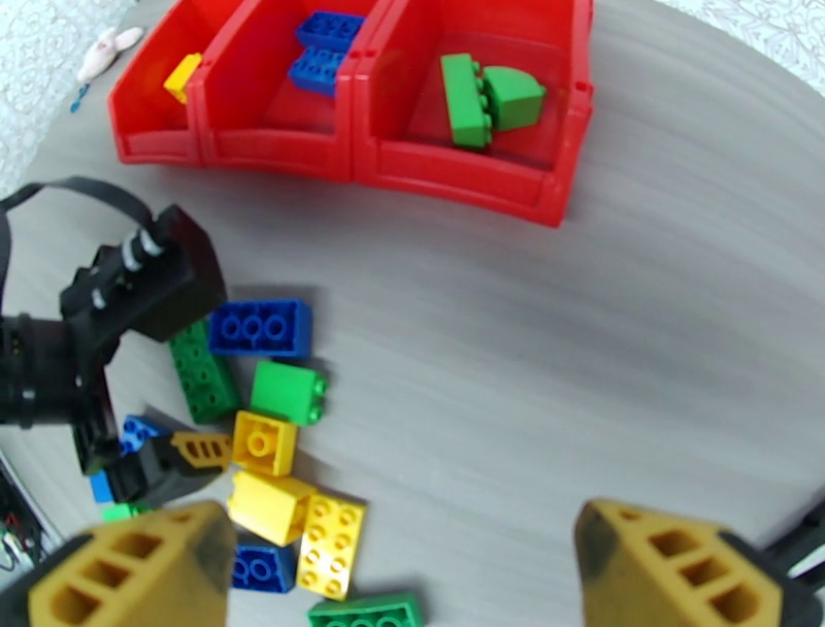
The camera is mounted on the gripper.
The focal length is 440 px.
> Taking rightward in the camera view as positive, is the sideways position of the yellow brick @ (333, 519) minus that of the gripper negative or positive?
negative
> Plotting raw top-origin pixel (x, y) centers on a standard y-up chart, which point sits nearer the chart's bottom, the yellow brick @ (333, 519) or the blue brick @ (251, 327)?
the blue brick
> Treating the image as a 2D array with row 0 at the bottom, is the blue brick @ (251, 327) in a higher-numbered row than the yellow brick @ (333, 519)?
yes
